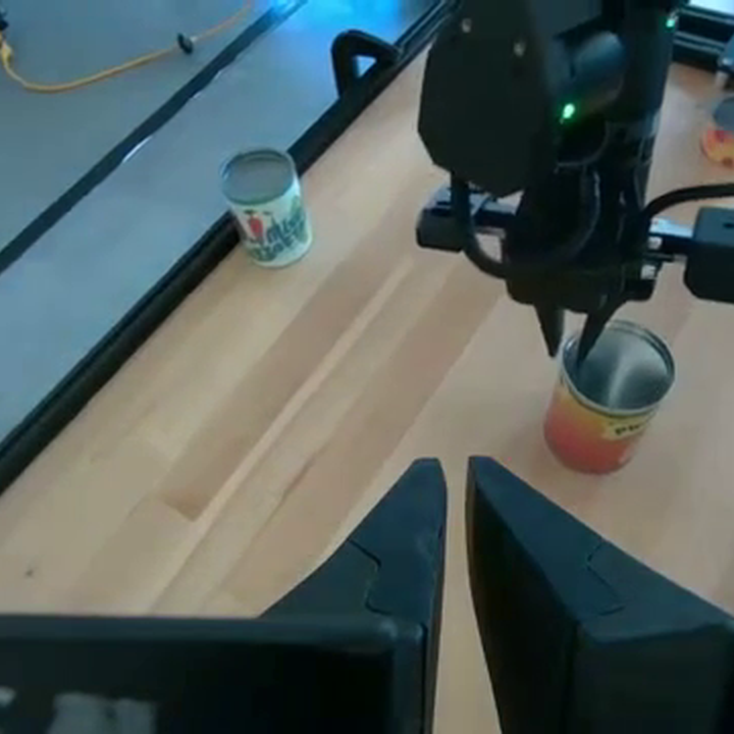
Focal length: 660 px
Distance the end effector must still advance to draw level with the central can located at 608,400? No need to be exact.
27 centimeters from the fingertips.
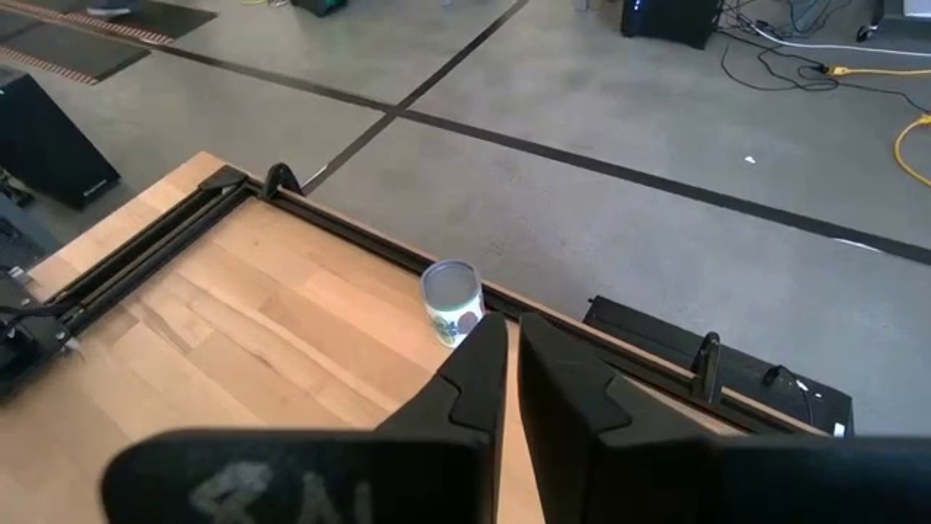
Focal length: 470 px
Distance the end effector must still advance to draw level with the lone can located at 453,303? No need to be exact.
34 centimeters from the fingertips.
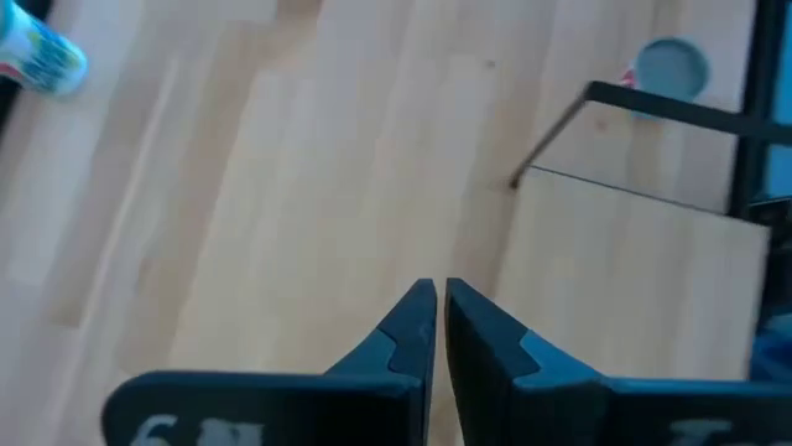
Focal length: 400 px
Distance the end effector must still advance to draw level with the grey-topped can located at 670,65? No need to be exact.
30 centimeters from the fingertips.
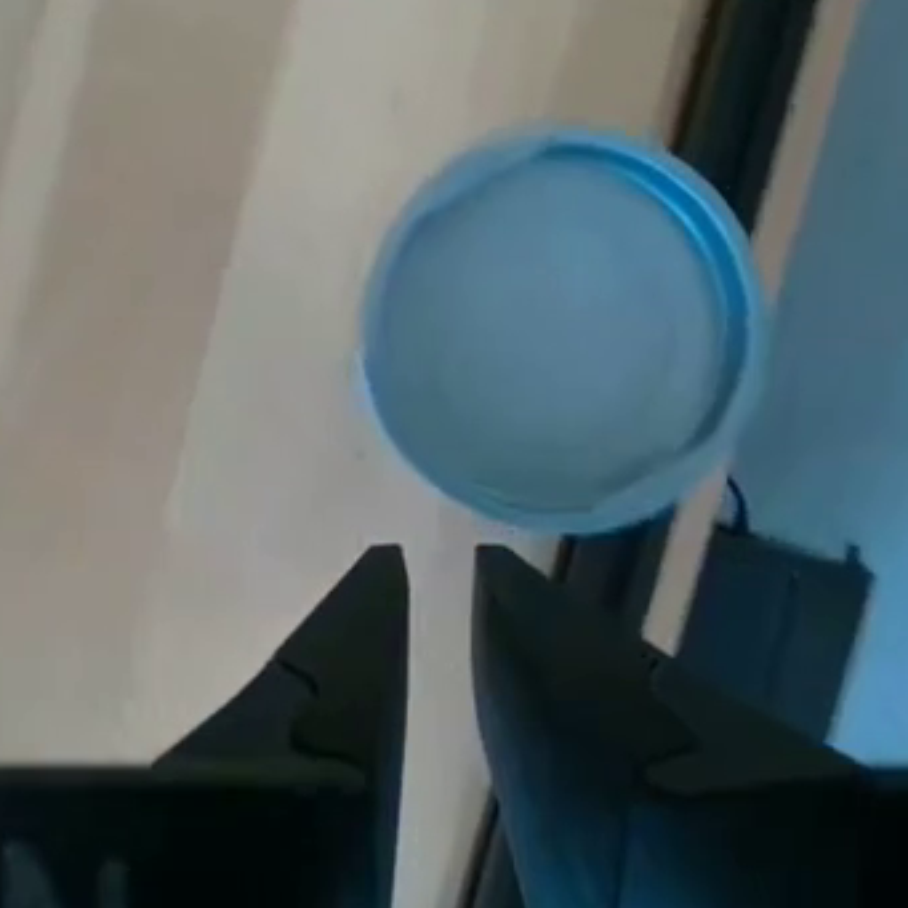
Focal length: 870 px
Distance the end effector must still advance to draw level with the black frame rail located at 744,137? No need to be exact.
12 centimeters from the fingertips.
